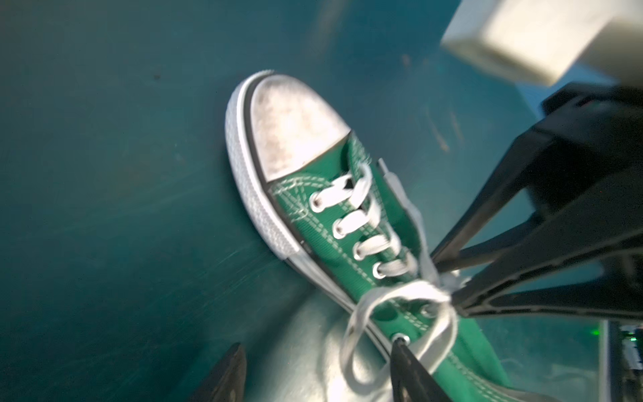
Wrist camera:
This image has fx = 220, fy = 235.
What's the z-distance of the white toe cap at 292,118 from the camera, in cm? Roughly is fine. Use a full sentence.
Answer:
Along the camera's viewing axis, the white toe cap at 292,118 is 12 centimeters out.
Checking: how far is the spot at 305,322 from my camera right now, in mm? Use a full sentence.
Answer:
The depth of the spot at 305,322 is 135 millimeters.
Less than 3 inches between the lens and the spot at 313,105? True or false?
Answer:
false
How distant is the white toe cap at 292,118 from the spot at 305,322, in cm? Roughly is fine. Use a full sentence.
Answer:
As the crow flies, the spot at 305,322 to the white toe cap at 292,118 is 11 centimeters.
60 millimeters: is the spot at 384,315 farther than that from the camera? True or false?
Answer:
true
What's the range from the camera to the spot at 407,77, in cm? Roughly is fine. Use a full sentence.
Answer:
The distance between the lens and the spot at 407,77 is 25 centimeters.
